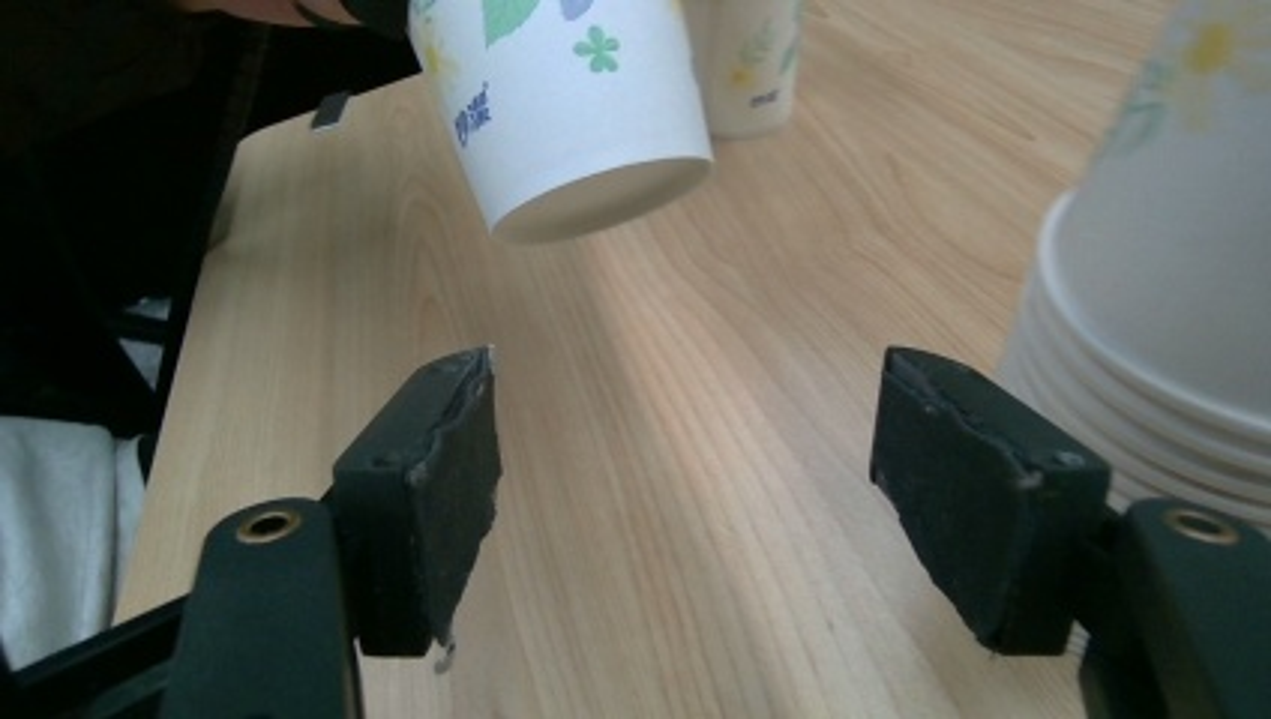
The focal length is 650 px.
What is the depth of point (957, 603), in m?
0.08
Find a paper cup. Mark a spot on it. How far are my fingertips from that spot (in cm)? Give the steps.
Where the fingertips would meet: at (685, 397), depth: about 11.2 cm
Paper cup: at (562, 73), depth: about 12.0 cm
Forward = object depth - fingertip depth = 12.0 - 11.2 = 0.8 cm
Right of the fingertips: about -2.2 cm
Down from the fingertips: about -5.9 cm
Total distance = sqrt(forward^2 + right^2 + down^2) = sqrt(0.8^2 + (-2.2)^2 + (-5.9)^2) = 6.3 cm
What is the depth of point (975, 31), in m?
0.37
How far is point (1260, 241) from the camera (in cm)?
8.1
